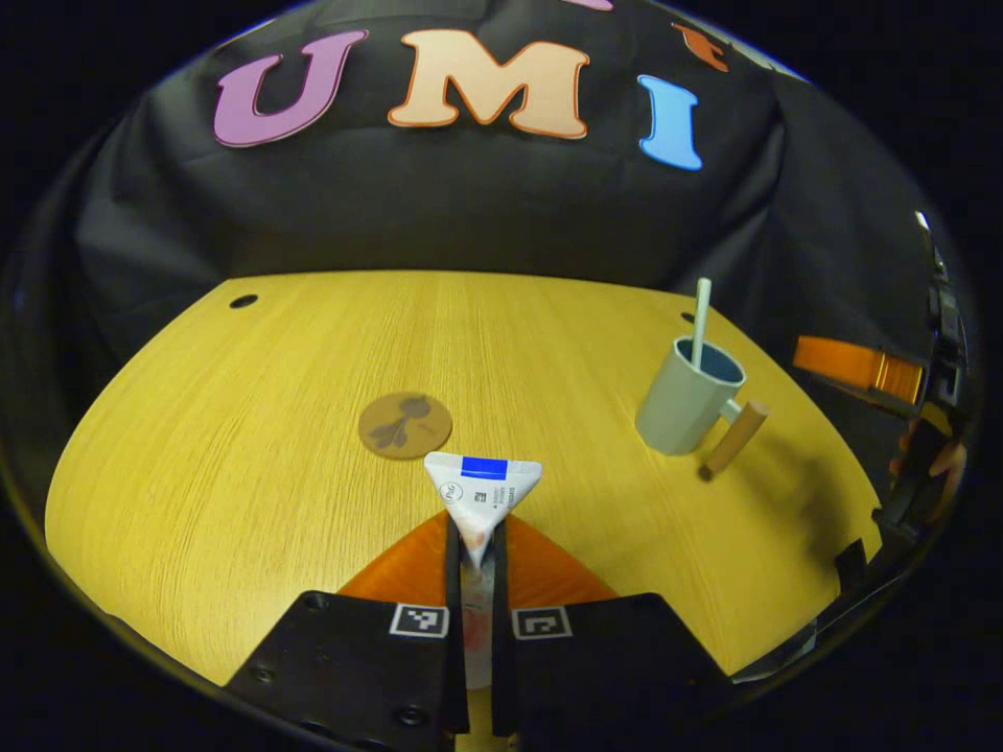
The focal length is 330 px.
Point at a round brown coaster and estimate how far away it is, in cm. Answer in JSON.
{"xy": [404, 424], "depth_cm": 28.4}
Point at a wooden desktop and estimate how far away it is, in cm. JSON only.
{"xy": [232, 439], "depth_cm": 24.3}
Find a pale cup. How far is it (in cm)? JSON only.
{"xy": [686, 397], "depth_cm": 23.9}
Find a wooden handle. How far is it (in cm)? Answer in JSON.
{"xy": [733, 439], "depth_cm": 20.7}
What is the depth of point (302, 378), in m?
0.324
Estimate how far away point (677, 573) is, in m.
0.179
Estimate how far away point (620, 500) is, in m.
0.237
